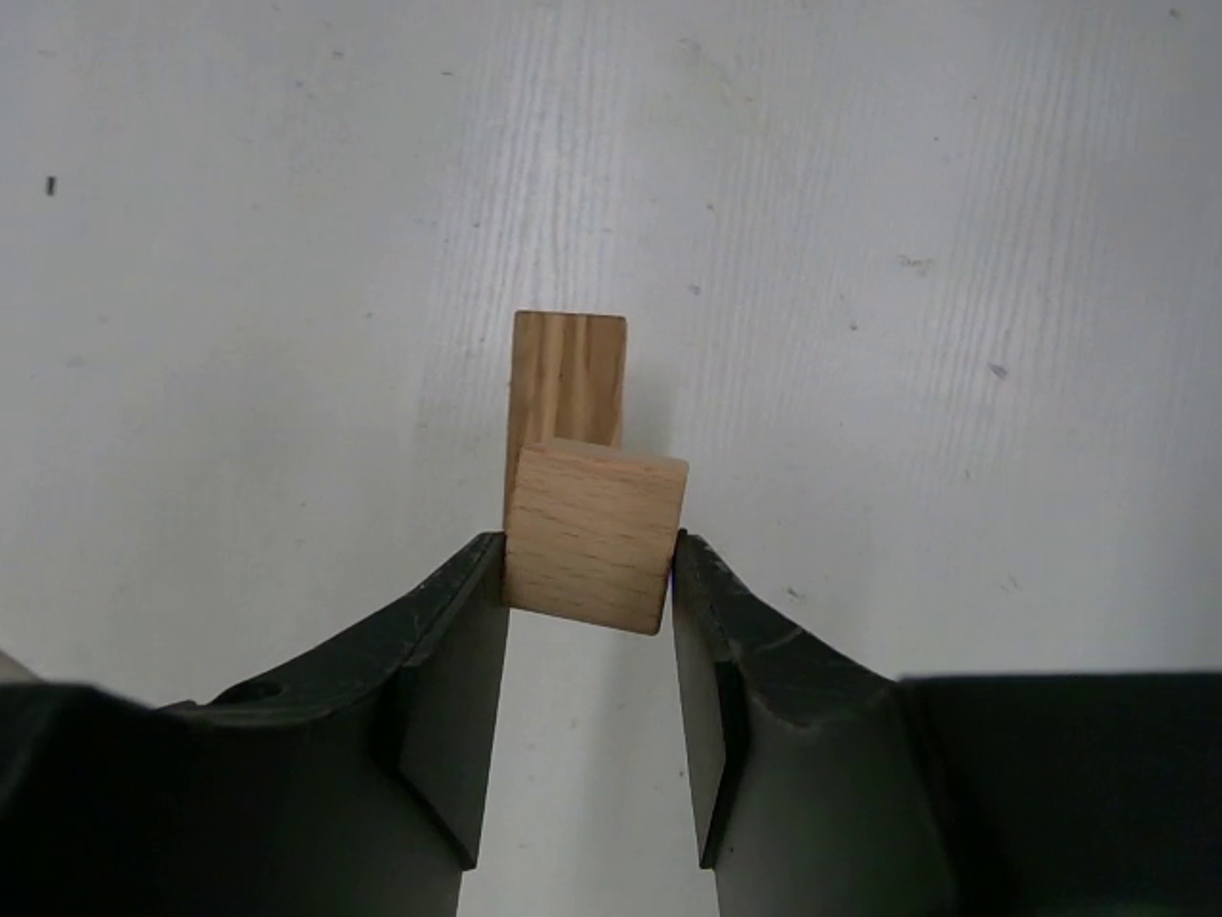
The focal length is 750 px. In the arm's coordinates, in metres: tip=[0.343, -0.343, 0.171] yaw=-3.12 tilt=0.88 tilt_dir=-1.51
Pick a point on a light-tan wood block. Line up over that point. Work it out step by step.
Light-tan wood block: pixel (592, 526)
Spot straight below the gripper: (587, 550)
Offset right in the image ~ 0.002 m
Offset up in the image ~ 0.006 m
Image right, in the arm's axes = (cos(yaw), sin(yaw)) = (cos(-3.12), sin(-3.12)) = (-1.000, -0.022)
Image up, in the arm's axes = (-sin(yaw), cos(yaw)) = (0.022, -1.000)
Move = offset right * image right + offset up * image up = 0.002 * (-1.000, -0.022) + 0.006 * (0.022, -1.000) = (-0.002, -0.006) m
Target = tip + move = (0.343, -0.343) + (-0.002, -0.006) = (0.341, -0.349) m
Distance to move = sqrt((-0.002)**2 + (-0.006)**2) = 0.006 m
Lined up already (within 0.02 m)? 0.006 < 0.02, so yes
